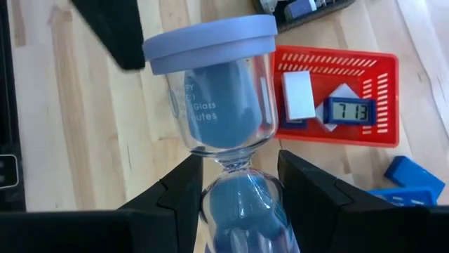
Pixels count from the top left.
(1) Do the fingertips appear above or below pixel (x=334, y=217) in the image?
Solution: The fingertips appear above pixel (x=334, y=217) in the image.
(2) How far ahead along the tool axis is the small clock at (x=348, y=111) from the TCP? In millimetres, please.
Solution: 184 mm.
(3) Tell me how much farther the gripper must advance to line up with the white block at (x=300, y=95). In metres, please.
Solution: The white block at (x=300, y=95) is 0.191 m ahead.
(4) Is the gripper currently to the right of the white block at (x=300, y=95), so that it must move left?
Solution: No.
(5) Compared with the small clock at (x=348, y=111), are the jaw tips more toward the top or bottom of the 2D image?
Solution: The jaw tips are nearer the bottom of the 2D image than the small clock at (x=348, y=111).
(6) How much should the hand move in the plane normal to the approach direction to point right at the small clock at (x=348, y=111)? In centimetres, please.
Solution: Move the gripper 15.0 cm right and 3.1 cm down.
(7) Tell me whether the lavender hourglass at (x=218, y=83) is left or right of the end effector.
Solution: Left, I think.
